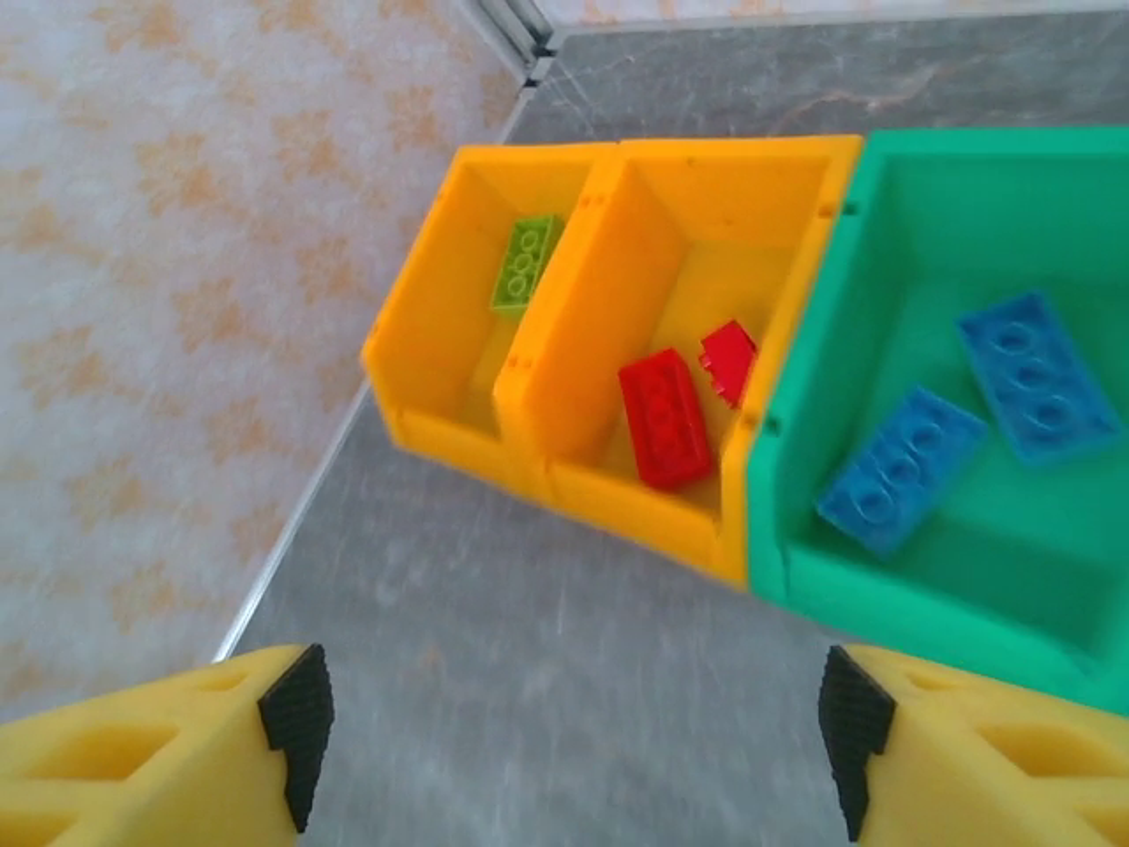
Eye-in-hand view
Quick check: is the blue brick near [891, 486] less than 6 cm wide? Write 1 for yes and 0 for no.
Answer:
1
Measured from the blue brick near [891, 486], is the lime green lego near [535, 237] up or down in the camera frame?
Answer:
up
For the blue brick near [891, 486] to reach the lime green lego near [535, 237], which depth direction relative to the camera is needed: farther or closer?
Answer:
farther
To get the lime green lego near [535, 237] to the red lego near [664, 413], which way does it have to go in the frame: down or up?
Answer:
down
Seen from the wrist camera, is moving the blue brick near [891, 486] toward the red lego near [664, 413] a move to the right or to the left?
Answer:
left
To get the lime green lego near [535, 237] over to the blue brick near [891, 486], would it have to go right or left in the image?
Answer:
right
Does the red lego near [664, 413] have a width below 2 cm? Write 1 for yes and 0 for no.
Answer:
0
